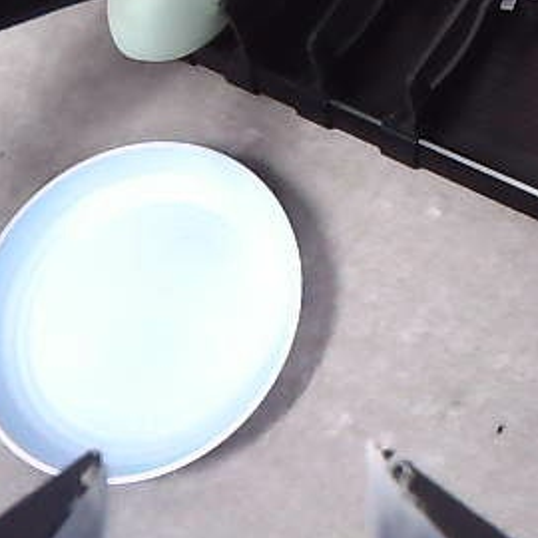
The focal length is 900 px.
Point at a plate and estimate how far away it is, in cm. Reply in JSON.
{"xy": [132, 321], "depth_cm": 51.3}
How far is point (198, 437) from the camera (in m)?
0.470
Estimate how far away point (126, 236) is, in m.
0.534
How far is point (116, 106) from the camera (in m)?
0.581
